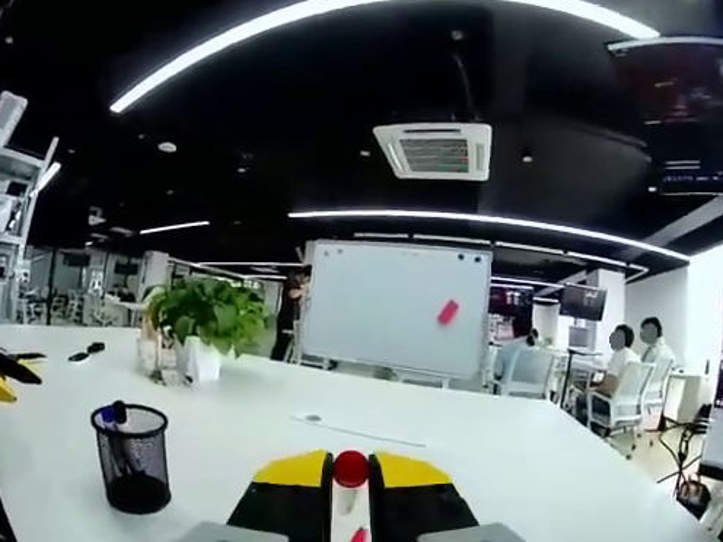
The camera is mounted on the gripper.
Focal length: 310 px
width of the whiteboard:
59cm
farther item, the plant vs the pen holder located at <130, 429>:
the plant
